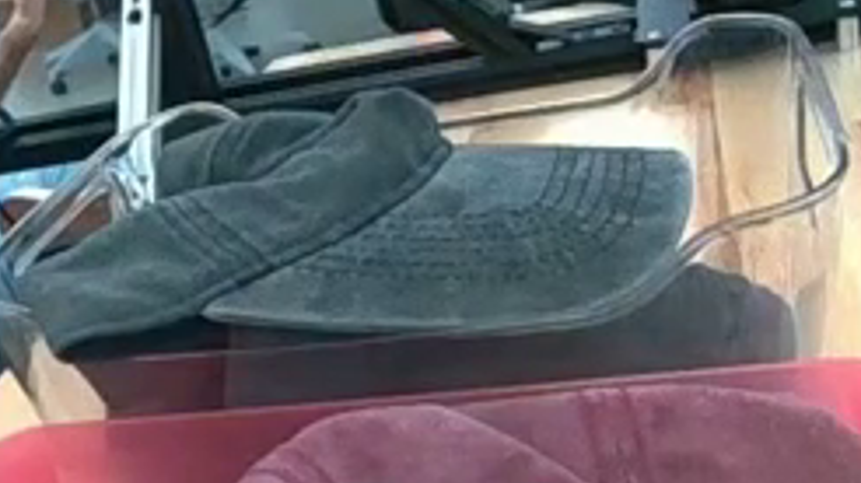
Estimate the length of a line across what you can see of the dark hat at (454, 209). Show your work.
Physical span ≈ 16.6 cm
Endpoints: (107, 227), (690, 198)
Apparent span = √((690 − 107)² + (227 − 198)²) = 584 px
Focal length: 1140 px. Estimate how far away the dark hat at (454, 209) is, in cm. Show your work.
Distance from the camera = focal length × physical span ÷ apparent span = 1140 × 16.6 ÷ 584 = 32.4 cm
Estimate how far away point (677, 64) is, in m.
0.683
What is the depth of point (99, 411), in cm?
34.0
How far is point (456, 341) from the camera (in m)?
0.295
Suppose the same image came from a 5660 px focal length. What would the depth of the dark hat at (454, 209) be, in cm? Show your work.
Distance from the camera = focal length × physical span ÷ apparent span = 5660 × 16.6 ÷ 584 = 160.9 cm
